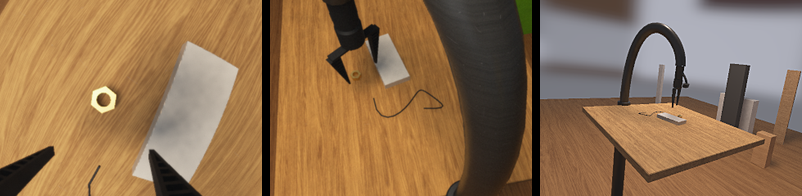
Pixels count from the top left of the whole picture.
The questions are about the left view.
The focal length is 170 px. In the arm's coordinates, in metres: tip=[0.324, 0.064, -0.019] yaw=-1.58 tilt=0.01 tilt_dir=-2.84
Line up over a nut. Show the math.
Nut: at (96, 103)
Spot straight below the gripper: (108, 132)
Gap right in the image: about -0.010 m
Gap up in the image: about 0.036 m
Image right, in the arm's axes = (cos(yaw), sin(yaw)) = (cos(-1.58), sin(-1.58)) = (-0.009, -1.000)
Image up, in the arm's axes = (-sin(yaw), cos(yaw)) = (1.000, -0.009)
Move = gap right * image right + gap up * image up = -0.010 * (-0.009, -1.000) + 0.036 * (1.000, -0.009) = (0.036, 0.010) m
Target = tip + move = (0.324, 0.064) + (0.036, 0.010) = (0.360, 0.074) m
Length of the move = sqrt(0.036^2 + 0.010^2) = 0.037 m
Lined up already (within 0.02 m)? 0.037 >= 0.02, so no
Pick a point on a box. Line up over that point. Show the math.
Box: at (188, 111)
Spot straight below the gripper: (108, 132)
Gap right in the image: about 0.090 m
Gap up in the image: about 0.028 m
Image right, in the arm's axes = (cos(yaw), sin(yaw)) = (cos(-1.58), sin(-1.58)) = (-0.009, -1.000)
Image up, in the arm's axes = (-sin(yaw), cos(yaw)) = (1.000, -0.009)
Move = gap right * image right + gap up * image up = 0.090 * (-0.009, -1.000) + 0.028 * (1.000, -0.009) = (0.027, -0.090) m
Target = tip + move = (0.324, 0.064) + (0.027, -0.090) = (0.351, -0.026) m
Length of the move = sqrt(0.027^2 + (-0.090)^2) = 0.094 m
Lined up already (within 0.02 m)? 0.094 >= 0.02, so no
